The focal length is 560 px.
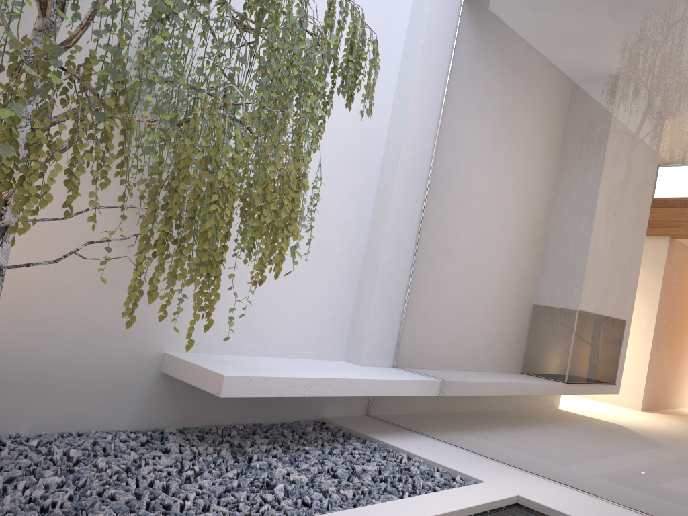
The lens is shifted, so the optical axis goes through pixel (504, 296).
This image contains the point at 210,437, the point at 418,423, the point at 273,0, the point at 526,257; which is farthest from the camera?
the point at 418,423

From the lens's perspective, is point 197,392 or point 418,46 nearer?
point 197,392

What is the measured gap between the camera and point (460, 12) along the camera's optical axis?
416 centimetres

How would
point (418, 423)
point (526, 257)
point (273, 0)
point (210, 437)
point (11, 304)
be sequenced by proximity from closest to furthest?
point (273, 0) → point (11, 304) → point (210, 437) → point (526, 257) → point (418, 423)

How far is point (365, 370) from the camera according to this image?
3606 mm

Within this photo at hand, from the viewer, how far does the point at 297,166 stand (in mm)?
1811

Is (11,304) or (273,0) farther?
(11,304)

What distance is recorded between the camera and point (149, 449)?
2682mm

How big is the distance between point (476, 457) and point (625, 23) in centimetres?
268

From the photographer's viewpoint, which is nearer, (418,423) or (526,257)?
(526,257)

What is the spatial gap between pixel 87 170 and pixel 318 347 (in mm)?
1621

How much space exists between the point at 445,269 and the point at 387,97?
4.25 feet

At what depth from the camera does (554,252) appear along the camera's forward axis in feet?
11.0

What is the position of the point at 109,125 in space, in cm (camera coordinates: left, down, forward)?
(111, -48, 158)

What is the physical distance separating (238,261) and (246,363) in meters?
0.62

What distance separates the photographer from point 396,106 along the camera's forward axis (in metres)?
3.98

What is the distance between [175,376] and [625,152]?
2.65m

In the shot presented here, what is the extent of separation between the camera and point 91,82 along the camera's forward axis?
2645mm

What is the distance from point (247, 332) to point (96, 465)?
111 cm

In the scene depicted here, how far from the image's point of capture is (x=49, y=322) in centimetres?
262

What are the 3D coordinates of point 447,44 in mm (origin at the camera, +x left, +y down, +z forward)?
(441, -1826, 4102)

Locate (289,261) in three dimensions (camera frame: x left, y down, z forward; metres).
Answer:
(1.34, -0.22, 3.53)

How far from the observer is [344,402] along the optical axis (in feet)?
13.0
